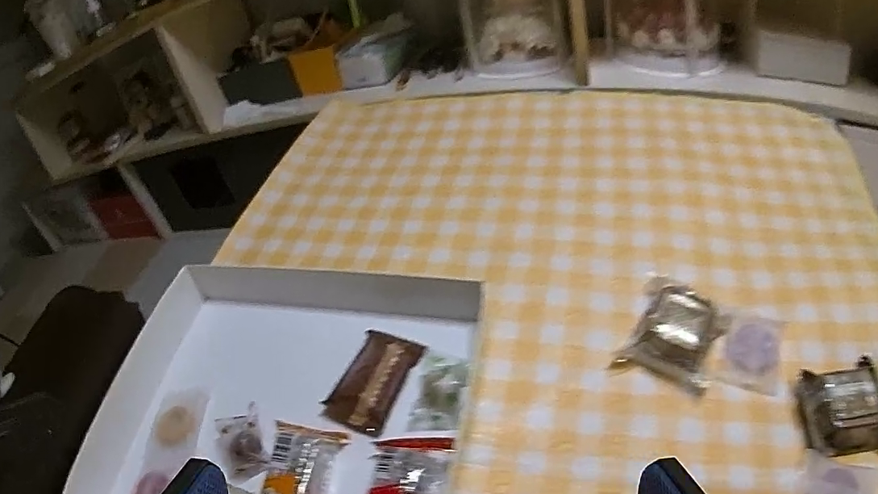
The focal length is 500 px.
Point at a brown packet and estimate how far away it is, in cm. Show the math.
Location: (366, 392)
Endpoints: (347, 426), (395, 337)
Size in the image = sqrt((395 - 347)^2 + (426 - 337)^2) = 101 px
True size ≈ 8.5 cm
Depth = focal length * true size / size in the image = 500 * 8.5 / 101 = 42.1 cm
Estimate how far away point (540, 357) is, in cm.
40.0
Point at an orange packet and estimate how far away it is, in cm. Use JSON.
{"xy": [299, 479], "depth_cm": 33.2}
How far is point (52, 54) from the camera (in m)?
0.868
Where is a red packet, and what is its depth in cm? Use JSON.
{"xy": [410, 468], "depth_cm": 32.1}
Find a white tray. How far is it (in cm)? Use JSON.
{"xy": [268, 337], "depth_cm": 45.9}
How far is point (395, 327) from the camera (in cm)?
44.0
